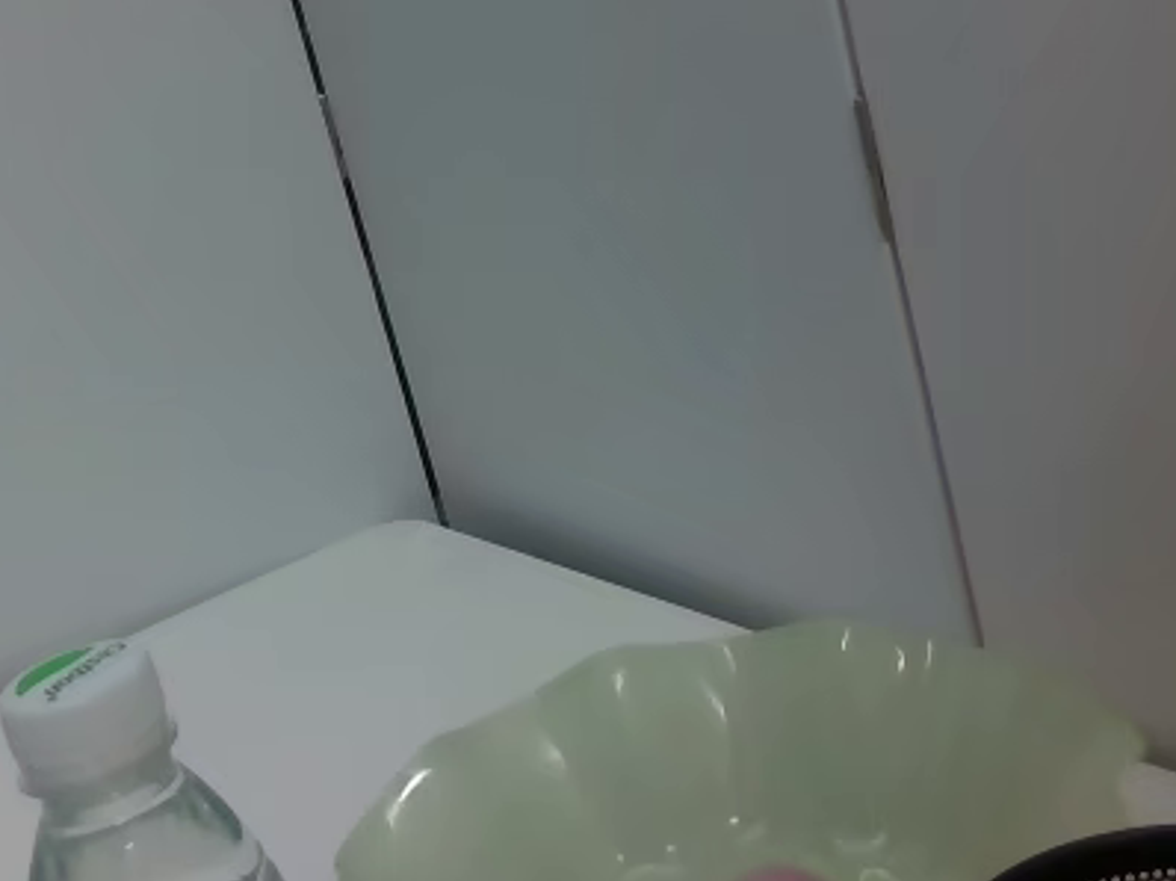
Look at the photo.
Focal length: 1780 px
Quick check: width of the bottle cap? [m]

0.031 m.

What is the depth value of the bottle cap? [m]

0.352 m.

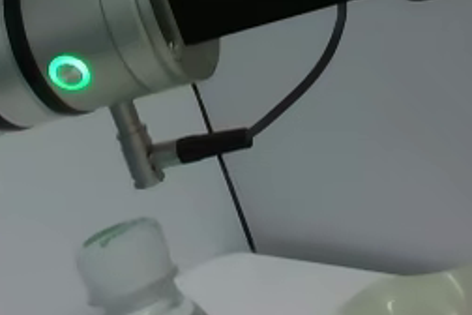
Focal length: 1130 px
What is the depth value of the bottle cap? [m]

0.381 m.

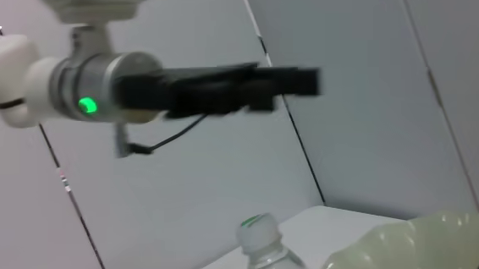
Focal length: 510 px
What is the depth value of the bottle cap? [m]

0.383 m.

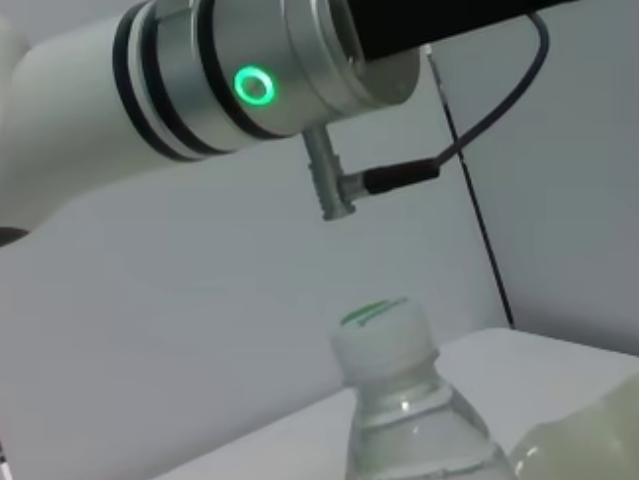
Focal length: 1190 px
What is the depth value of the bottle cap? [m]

0.383 m.

